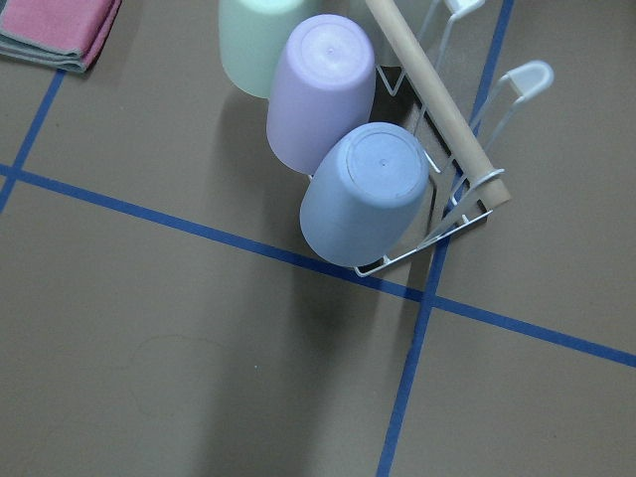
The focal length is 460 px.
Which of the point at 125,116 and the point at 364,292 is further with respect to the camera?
the point at 125,116

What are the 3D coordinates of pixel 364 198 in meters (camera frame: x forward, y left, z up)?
(0.254, -0.025, 0.021)

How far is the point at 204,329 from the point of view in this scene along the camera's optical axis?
399 millimetres

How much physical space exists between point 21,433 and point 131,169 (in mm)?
246

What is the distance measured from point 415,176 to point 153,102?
29.7cm

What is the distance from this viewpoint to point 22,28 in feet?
1.472

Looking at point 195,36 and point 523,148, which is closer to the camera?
point 523,148

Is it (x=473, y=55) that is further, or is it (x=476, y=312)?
(x=473, y=55)

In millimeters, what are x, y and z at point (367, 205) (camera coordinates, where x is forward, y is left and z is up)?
(257, -27, 18)

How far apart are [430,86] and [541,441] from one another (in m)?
0.304

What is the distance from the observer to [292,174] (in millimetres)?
424

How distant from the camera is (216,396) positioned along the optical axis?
388 millimetres

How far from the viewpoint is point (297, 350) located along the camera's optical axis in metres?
0.393

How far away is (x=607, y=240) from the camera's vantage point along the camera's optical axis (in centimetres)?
40.3

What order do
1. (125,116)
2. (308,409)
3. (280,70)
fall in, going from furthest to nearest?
(125,116) → (308,409) → (280,70)

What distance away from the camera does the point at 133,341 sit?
1.307 feet

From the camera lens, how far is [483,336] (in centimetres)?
39.1

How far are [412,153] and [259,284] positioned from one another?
0.657ft

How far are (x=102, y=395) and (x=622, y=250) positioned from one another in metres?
0.467

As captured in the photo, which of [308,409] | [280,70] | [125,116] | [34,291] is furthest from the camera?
[125,116]

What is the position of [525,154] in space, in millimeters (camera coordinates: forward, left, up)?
(421, -190, 76)

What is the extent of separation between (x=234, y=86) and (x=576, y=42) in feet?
1.095

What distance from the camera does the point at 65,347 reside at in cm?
39.9
